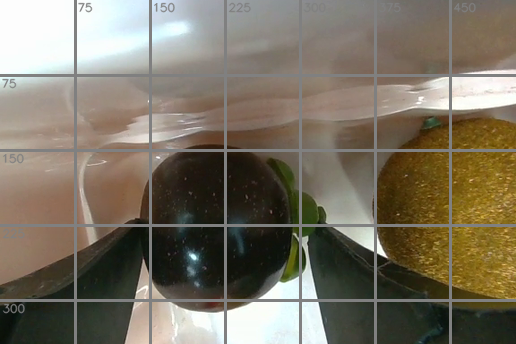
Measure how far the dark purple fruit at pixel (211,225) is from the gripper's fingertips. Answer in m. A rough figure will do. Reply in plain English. Roughly 0.03 m.
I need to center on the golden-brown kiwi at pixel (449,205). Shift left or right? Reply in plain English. My answer: right.
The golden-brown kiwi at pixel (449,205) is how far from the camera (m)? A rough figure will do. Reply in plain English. Approximately 0.10 m.
